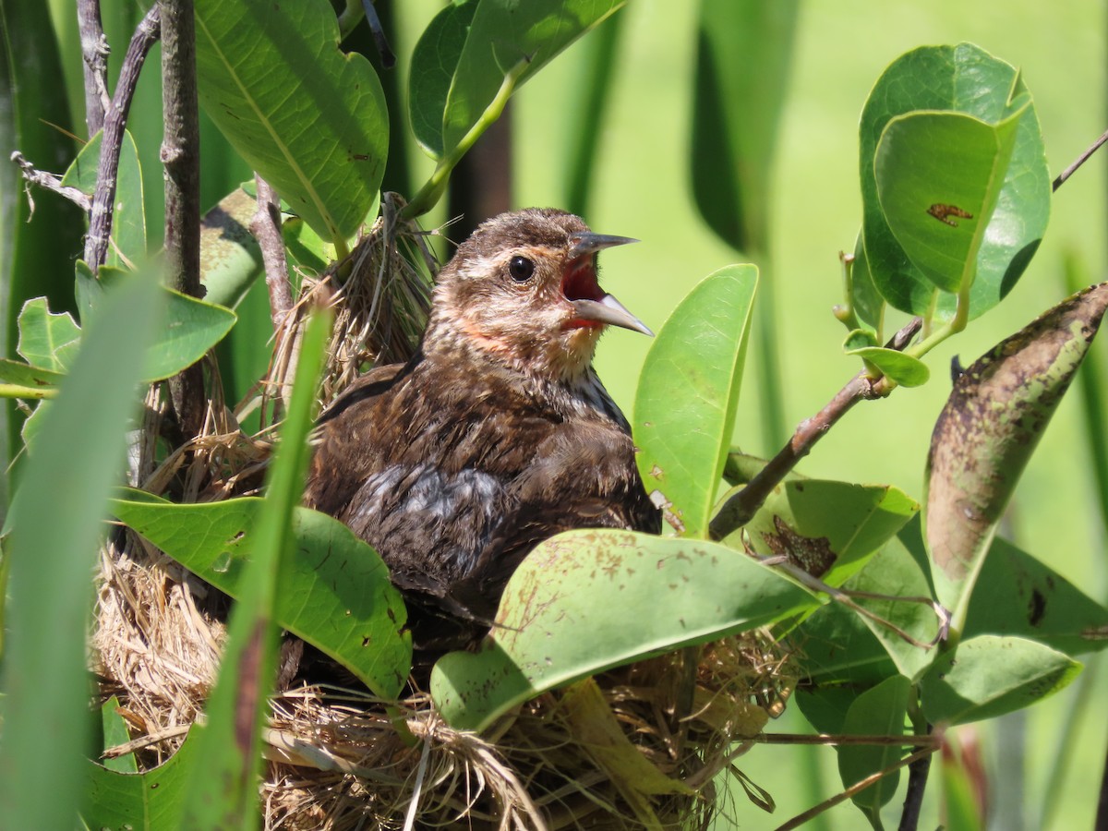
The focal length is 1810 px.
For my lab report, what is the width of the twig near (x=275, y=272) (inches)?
0.2 inches
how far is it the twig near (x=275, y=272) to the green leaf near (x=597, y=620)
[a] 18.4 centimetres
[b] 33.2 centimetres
a
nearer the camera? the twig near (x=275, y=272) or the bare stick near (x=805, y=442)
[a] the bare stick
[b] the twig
a
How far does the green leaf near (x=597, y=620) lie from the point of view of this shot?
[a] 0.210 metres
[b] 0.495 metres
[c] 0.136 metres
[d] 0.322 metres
d
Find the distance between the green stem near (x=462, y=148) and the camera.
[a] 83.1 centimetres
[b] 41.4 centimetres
b
